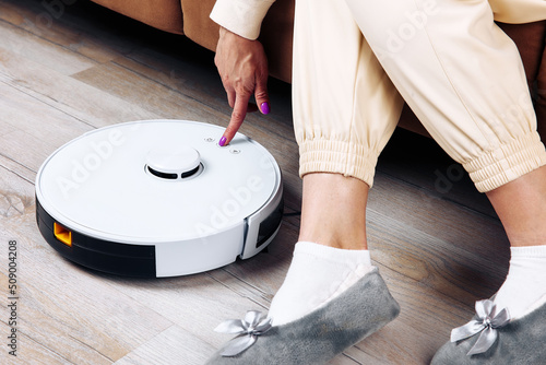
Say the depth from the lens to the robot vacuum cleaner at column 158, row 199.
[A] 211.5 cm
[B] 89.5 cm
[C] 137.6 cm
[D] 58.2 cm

C

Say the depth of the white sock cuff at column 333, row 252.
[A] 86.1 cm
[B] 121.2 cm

B

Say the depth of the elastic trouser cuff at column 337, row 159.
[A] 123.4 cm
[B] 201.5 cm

A

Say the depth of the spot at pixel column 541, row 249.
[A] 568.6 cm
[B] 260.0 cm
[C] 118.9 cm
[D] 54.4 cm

C

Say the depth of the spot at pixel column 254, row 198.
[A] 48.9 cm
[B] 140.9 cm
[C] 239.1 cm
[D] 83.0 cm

B

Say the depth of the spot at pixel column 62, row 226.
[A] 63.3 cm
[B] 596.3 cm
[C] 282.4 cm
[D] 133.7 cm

D

